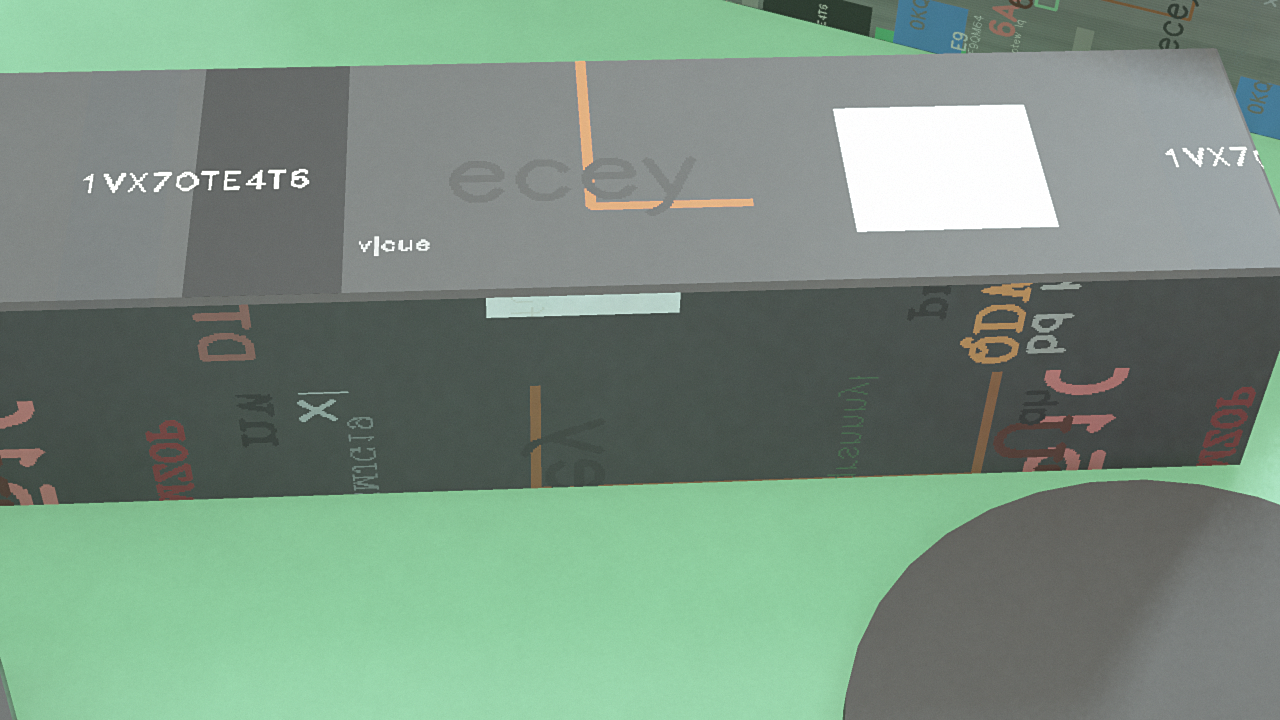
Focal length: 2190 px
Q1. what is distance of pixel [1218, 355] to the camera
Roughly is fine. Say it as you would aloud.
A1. two hundred ninety-three millimetres

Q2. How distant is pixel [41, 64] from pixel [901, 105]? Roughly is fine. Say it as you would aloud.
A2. one hundred fifty millimetres

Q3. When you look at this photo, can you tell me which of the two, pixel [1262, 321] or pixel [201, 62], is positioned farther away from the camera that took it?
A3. pixel [201, 62]

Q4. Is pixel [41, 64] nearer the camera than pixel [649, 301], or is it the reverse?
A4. pixel [649, 301]

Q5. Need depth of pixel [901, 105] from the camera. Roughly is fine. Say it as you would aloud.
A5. three hundred three millimetres

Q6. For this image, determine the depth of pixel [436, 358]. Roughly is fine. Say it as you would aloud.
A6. two hundred eighty-four millimetres

